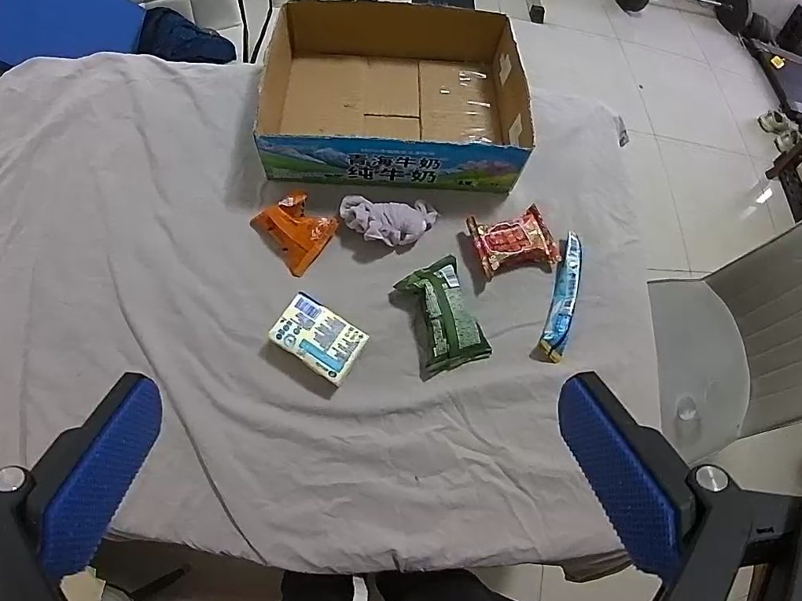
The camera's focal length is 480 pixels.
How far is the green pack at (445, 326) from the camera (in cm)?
53.1
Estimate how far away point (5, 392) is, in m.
0.46
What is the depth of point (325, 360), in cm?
47.2
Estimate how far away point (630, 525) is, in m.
0.08
